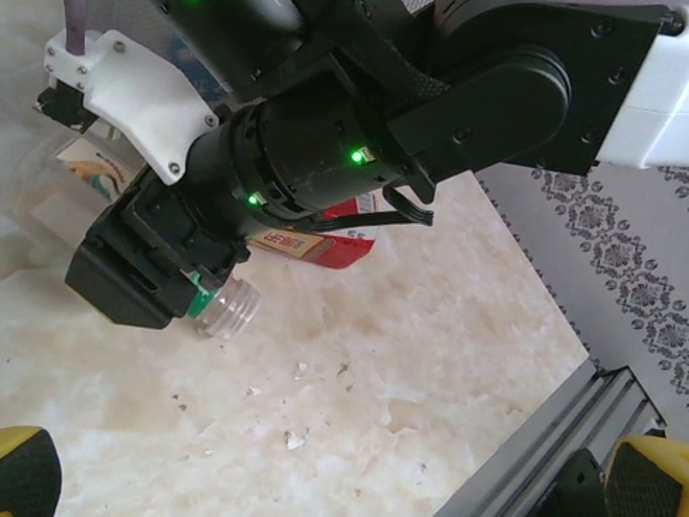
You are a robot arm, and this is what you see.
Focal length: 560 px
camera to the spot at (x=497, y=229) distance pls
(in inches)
Somewhere near 28.3 inches.
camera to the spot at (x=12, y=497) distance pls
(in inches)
Somewhere near 3.2 inches.
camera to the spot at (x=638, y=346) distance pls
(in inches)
Somewhere near 28.8 inches.
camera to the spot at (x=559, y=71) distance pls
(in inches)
Somewhere near 6.7 inches.
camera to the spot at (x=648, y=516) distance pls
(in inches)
Somewhere near 3.3 inches.
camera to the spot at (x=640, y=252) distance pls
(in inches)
Somewhere near 28.0 inches.
